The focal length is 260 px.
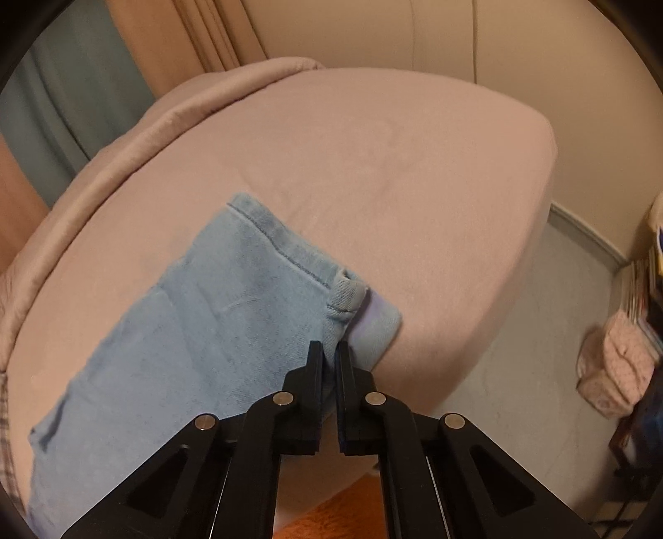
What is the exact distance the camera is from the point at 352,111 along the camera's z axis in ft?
0.954

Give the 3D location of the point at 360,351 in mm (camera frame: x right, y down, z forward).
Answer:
(15, 33, 121)

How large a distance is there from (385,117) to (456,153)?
11.5 cm

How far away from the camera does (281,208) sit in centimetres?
20.4

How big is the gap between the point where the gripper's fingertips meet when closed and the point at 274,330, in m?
0.032

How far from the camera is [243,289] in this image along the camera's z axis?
14.5cm

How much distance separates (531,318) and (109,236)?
1.036 metres

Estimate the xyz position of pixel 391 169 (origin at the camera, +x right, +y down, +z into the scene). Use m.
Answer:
(0.053, -0.097, 0.200)

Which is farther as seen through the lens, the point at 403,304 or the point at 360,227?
the point at 360,227

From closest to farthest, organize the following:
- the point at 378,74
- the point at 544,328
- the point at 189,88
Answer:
1. the point at 378,74
2. the point at 544,328
3. the point at 189,88

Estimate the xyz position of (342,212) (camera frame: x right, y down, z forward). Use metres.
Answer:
(0.010, -0.052, 0.184)

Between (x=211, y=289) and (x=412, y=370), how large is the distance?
0.125 meters

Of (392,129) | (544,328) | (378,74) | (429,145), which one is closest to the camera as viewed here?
(429,145)

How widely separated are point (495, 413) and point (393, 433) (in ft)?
2.218

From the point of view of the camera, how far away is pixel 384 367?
0.396 ft

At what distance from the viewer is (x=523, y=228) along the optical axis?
0.459 ft

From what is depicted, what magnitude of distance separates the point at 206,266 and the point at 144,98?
1440 millimetres

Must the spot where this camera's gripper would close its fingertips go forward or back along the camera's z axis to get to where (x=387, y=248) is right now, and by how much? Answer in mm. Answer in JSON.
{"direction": "forward", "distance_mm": 28}

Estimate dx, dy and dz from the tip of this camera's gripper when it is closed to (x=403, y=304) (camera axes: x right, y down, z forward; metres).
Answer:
(0.039, -0.025, 0.004)

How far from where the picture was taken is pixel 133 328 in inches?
6.34

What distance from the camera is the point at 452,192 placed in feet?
0.559

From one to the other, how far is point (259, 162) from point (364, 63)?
2.190 feet

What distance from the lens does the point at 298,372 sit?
0.098 m

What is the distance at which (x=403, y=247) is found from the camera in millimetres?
154

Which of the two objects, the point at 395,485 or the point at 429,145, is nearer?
the point at 395,485

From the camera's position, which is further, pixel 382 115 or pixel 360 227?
pixel 382 115

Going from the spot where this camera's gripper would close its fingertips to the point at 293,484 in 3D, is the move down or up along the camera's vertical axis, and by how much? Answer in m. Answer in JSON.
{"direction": "down", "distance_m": 0.064}
